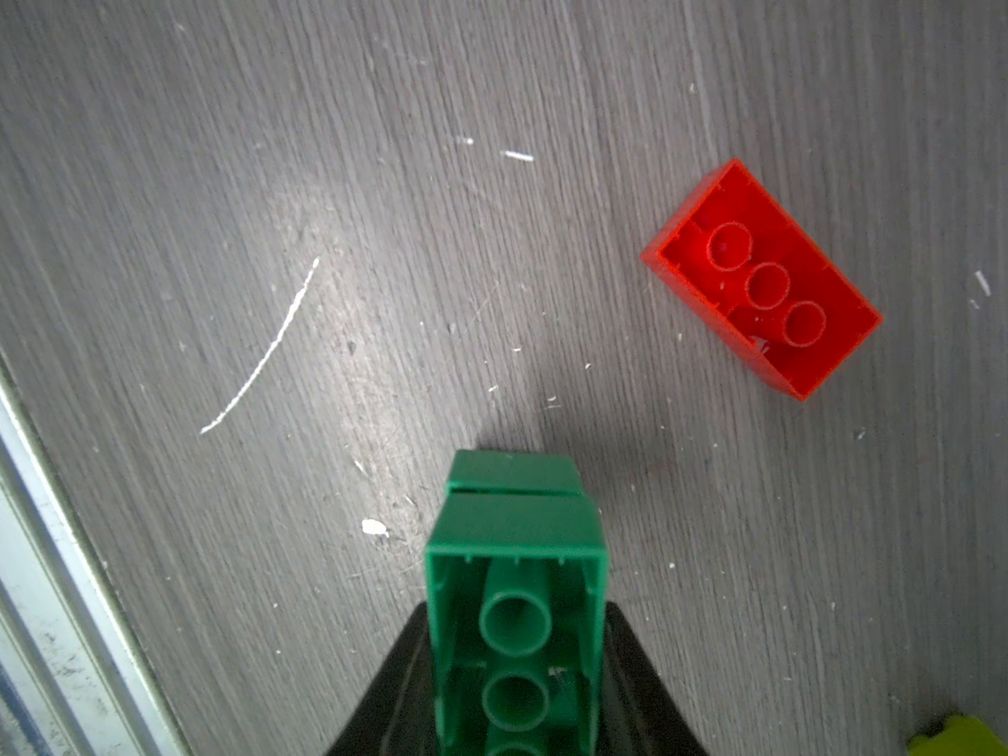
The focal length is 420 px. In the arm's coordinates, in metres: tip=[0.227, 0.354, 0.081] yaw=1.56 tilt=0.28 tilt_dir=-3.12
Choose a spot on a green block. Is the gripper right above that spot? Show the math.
Green block: pixel (515, 549)
Where the gripper would land: (529, 622)
Gap right in the picture ≈ -0.002 m
Gap up in the picture ≈ 0.027 m
Picture right, in the arm's axes = (cos(yaw), sin(yaw)) = (cos(1.56), sin(1.56)) = (0.011, 1.000)
Picture up, in the arm's axes = (-sin(yaw), cos(yaw)) = (-1.000, 0.011)
Move = gap right · picture right + gap up · picture up = -0.002 · (0.011, 1.000) + 0.027 · (-1.000, 0.011) = (-0.027, -0.002) m
Target = tip + move = (0.227, 0.354) + (-0.027, -0.002) = (0.200, 0.352) m
Length of the move = √((-0.027)² + (-0.002)²) = 0.027 m
Lined up (within 0.02 m)? 0.027 ≥ 0.02, so no
